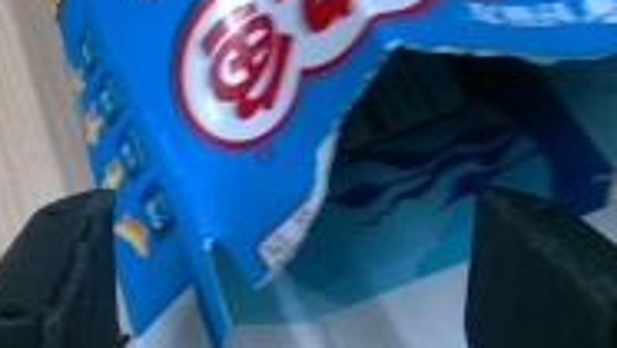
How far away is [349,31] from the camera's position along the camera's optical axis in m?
0.098

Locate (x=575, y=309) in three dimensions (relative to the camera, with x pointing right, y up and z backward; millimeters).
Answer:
(27, -14, -75)

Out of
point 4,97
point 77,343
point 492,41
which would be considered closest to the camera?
point 77,343

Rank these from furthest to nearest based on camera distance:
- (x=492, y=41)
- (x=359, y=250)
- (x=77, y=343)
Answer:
(x=359, y=250), (x=492, y=41), (x=77, y=343)

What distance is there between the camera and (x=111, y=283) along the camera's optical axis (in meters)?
0.087

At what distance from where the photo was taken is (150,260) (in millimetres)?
116

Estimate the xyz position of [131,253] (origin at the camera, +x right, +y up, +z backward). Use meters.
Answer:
(-0.030, -0.013, -0.120)

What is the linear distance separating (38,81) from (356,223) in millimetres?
90

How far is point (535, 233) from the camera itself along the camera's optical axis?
84 mm

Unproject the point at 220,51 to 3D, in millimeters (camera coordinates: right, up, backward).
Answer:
(-14, 19, -112)

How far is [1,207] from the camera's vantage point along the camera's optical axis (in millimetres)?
156

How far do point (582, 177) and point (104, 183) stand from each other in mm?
88

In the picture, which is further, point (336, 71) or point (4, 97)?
point (4, 97)

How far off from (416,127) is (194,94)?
2.11 inches

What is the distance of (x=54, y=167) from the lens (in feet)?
0.527

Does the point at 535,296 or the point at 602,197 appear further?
the point at 602,197

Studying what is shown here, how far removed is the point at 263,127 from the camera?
0.106 metres

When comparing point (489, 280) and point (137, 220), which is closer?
point (489, 280)

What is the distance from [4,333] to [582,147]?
0.113 meters

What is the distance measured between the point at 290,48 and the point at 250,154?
0.054ft

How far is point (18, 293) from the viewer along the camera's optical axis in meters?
0.068

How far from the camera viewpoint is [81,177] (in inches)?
6.22

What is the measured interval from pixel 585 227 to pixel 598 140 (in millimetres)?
62
